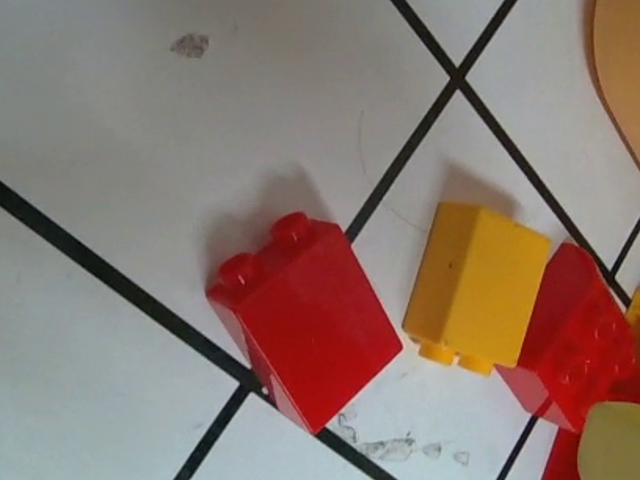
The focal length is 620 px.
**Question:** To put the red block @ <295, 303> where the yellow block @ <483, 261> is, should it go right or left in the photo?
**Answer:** right

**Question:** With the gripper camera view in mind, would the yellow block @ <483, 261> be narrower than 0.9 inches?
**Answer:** no

